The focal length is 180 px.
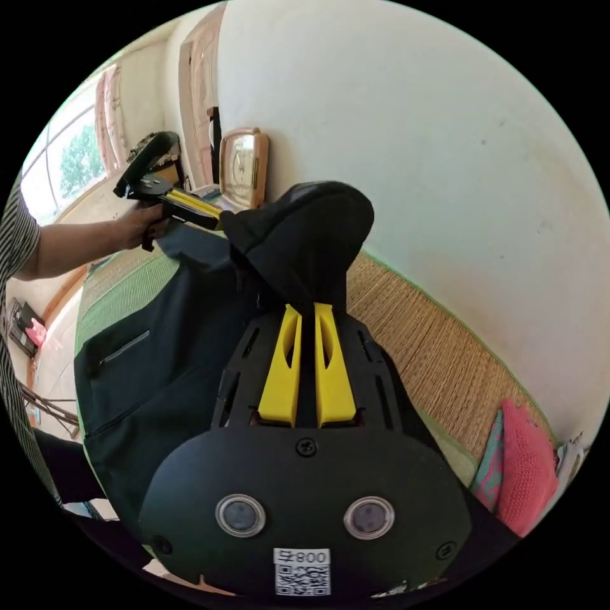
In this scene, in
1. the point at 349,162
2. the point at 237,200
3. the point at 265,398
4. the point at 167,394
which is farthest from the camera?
the point at 237,200

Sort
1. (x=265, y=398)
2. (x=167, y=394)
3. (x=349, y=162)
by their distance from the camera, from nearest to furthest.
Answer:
(x=265, y=398), (x=167, y=394), (x=349, y=162)

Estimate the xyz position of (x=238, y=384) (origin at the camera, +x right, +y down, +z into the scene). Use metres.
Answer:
(-0.029, 0.031, 0.068)

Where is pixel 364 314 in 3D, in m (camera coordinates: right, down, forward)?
(0.126, 0.009, 0.387)

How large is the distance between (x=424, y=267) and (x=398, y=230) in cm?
11.5

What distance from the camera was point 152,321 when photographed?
345 millimetres

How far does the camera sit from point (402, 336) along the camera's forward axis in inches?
13.95

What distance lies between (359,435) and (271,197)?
0.827 metres

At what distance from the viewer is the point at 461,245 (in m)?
0.291

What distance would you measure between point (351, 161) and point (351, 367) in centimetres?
50.1

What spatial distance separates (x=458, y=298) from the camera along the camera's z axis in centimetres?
35.7

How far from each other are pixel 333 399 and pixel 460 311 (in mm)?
495

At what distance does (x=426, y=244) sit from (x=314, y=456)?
1.534 ft

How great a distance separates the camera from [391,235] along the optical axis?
1.354 ft

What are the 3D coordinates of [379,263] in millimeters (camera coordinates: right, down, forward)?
(205, -133, 477)

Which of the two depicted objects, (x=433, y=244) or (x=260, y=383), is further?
(x=433, y=244)

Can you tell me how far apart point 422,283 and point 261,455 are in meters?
0.510

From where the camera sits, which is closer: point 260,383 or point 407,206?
point 260,383

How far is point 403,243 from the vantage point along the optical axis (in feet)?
1.315

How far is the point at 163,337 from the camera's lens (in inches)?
12.51

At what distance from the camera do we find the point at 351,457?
4.1cm

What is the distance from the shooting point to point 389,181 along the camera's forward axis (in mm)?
328

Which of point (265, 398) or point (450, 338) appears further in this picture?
point (450, 338)
